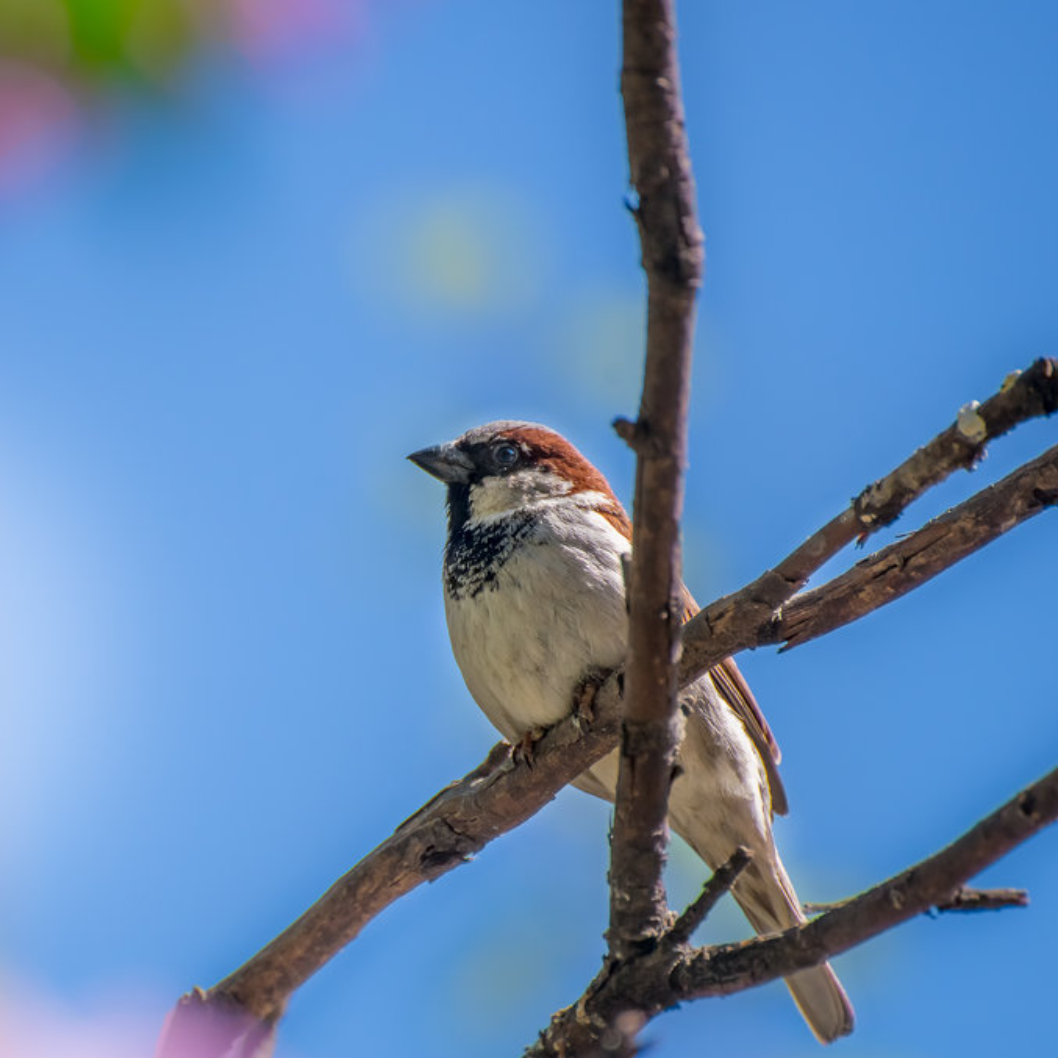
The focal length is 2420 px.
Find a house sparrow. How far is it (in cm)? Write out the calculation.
Pixel: (583, 632)
Opposite edges: (447, 446), (847, 1030)
Size in the image = sqrt((847 - 447)^2 + (1030 - 446)^2) = 708 px
Physical size ≈ 14.3 cm
Depth = focal length * physical size / size in the image = 2420 * 14.3 / 708 = 48.9 cm
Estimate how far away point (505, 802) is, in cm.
41.0
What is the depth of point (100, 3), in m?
0.221
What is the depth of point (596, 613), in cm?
47.1
